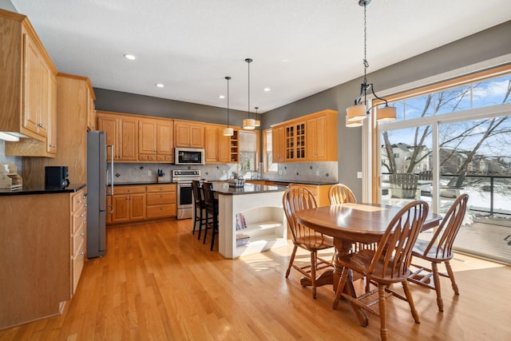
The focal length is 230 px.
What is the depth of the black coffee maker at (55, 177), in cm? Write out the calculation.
Edges: (44, 176), (68, 176)
True size ~ 25.8 cm
Size in the image = 68 - 44 = 24 px
Distance = focal length * true size / size in the image = 230 * 25.8 / 24 = 247.2 cm
